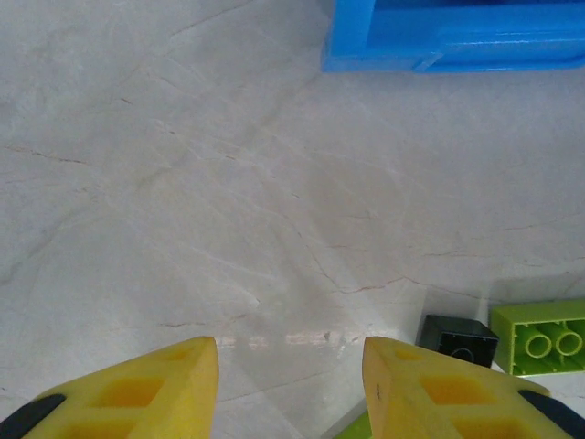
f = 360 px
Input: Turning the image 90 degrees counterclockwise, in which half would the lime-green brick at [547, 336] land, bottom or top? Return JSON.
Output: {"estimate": "top"}
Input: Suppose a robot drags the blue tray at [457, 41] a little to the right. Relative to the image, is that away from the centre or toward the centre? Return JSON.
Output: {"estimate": "away from the centre"}
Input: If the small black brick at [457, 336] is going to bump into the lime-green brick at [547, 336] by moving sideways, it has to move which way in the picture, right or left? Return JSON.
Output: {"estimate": "right"}
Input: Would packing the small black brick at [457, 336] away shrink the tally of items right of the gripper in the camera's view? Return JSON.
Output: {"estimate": "yes"}
